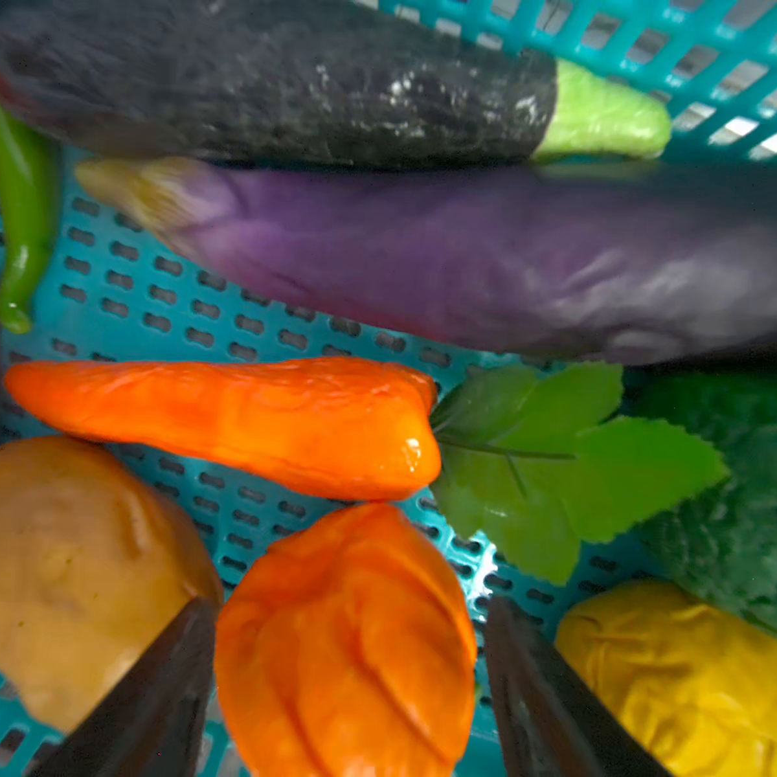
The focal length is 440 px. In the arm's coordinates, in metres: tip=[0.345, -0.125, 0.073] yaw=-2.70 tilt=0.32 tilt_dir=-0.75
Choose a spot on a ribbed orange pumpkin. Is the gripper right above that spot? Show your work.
Ribbed orange pumpkin: pixel (344, 662)
Spot straight below the gripper: (343, 623)
Gap right in the picture ≈ 0.002 m
Gap up in the picture ≈ 0.001 m
Picture right, in the arm's axes = (cos(yaw), sin(yaw)) = (cos(-2.70), sin(-2.70)) = (-0.904, -0.427)
Picture up, in the arm's axes = (-sin(yaw), cos(yaw)) = (0.427, -0.904)
Move = gap right * picture right + gap up * picture up = 0.002 * (-0.904, -0.427) + 0.001 * (0.427, -0.904) = (-0.001, -0.002) m
Goal = tip + move = (0.345, -0.125) + (-0.001, -0.002) = (0.344, -0.127) m
Distance to move = sqrt((-0.001)^2 + (-0.002)^2) = 0.002 m
Lined up (within 0.02 m)? 0.002 < 0.02, so yes
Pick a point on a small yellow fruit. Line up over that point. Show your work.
Small yellow fruit: pixel (702, 686)
Spot straight below the gripper: (343, 623)
Gap right in the picture ≈ 0.085 m
Gap up in the picture ≈ -0.020 m
Picture right, in the arm's axes = (cos(yaw), sin(yaw)) = (cos(-2.70), sin(-2.70)) = (-0.904, -0.427)
Picture up, in the arm's axes = (-sin(yaw), cos(yaw)) = (0.427, -0.904)
Move = gap right * picture right + gap up * picture up = 0.085 * (-0.904, -0.427) + (-0.020) * (0.427, -0.904) = (-0.085, -0.018) m
Goal = tip + move = (0.345, -0.125) + (-0.085, -0.018) = (0.260, -0.143) m
Distance to move = sqrt((-0.085)^2 + (-0.018)^2) = 0.087 m
Lined up before the move (within 0.02 m)? 0.087 >= 0.02, so no
